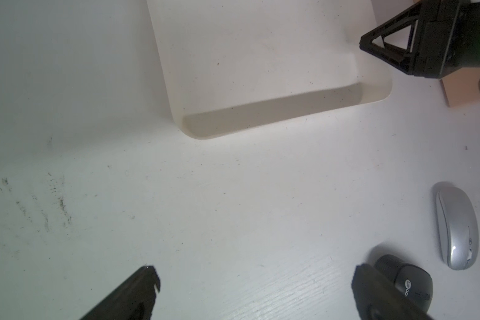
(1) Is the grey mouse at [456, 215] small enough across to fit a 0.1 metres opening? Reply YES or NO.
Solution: YES
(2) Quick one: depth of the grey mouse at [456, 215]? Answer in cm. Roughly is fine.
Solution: 30 centimetres
